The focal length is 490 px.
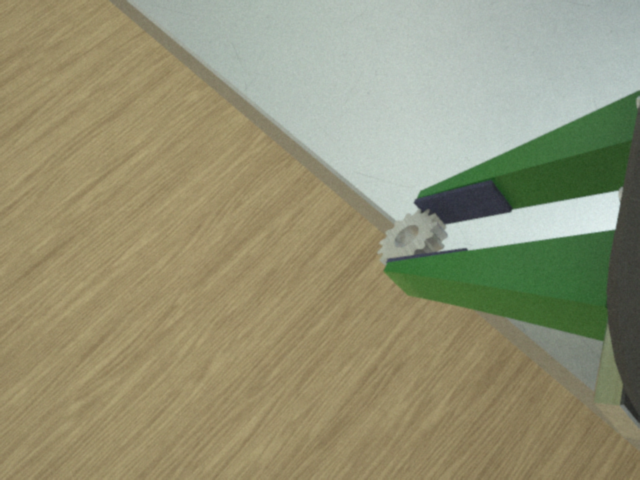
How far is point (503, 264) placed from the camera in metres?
0.146

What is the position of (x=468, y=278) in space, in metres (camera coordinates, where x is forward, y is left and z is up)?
(0.152, -0.046, -0.012)

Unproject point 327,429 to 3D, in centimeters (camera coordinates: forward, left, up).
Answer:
(95.2, -1.5, -36.7)

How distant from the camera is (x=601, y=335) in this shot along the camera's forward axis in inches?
5.01

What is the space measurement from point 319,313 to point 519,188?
875mm

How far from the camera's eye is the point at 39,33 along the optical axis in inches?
51.17

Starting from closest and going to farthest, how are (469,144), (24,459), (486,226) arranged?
(486,226) → (469,144) → (24,459)

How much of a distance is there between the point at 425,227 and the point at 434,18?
0.760 feet

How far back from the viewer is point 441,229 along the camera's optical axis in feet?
0.632

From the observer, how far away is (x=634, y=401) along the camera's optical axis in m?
0.098

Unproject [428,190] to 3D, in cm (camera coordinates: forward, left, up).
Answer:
(20.3, -4.5, 2.0)

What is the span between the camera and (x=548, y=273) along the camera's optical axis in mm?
132

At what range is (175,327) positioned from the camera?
1.024 meters

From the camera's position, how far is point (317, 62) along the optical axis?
348mm

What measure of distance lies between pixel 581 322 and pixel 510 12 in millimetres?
309

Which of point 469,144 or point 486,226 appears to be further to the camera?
point 469,144

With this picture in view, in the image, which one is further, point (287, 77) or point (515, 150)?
point (287, 77)

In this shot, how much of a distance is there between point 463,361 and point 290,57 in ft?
2.650

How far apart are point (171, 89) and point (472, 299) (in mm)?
1219

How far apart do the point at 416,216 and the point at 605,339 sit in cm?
10.3

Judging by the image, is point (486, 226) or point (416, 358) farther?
point (416, 358)

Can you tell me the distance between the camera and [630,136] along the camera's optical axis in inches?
5.65

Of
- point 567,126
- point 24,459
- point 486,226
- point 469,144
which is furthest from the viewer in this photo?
point 24,459
